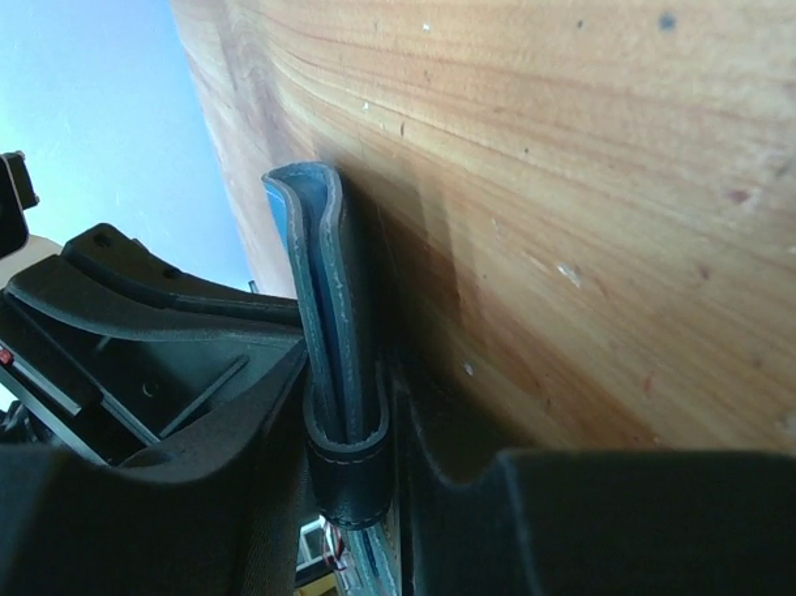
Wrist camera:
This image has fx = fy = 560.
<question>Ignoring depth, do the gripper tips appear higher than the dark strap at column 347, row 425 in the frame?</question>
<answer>Yes.</answer>
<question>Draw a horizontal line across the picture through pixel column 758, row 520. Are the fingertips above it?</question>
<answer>Yes.</answer>
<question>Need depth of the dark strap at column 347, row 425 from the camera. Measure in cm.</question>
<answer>Roughly 10.7 centimeters.</answer>
